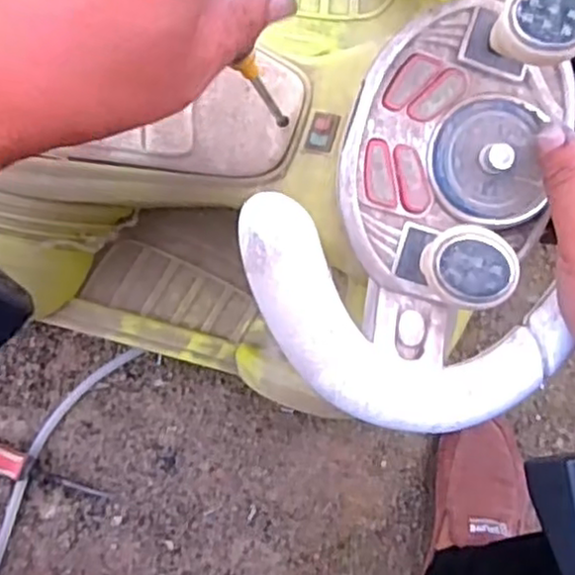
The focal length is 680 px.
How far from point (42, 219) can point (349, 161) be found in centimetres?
29.6

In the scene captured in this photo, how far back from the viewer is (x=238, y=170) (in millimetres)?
475

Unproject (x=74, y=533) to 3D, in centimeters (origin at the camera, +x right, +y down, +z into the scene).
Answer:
(-20.6, 24.0, 72.1)

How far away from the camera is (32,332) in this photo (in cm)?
72.3

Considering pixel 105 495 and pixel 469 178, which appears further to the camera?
pixel 105 495

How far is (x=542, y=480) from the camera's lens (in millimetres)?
301

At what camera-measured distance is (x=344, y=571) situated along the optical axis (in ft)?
2.411

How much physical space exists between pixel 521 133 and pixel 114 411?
0.533 meters

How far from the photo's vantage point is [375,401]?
0.326 m

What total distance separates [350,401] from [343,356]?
21 millimetres

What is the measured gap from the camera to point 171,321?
0.677 m

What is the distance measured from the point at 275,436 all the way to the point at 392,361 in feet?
1.377

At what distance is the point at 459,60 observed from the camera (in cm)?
32.8

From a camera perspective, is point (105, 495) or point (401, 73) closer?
point (401, 73)

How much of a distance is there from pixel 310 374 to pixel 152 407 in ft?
1.445

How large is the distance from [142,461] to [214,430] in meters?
0.078

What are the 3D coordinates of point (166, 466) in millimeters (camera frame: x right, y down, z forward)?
(-119, 179, 728)

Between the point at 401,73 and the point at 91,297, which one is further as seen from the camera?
the point at 91,297

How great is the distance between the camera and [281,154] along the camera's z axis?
0.460m

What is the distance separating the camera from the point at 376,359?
33.1 centimetres

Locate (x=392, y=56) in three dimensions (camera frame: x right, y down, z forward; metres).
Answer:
(0.052, -0.114, 0.323)
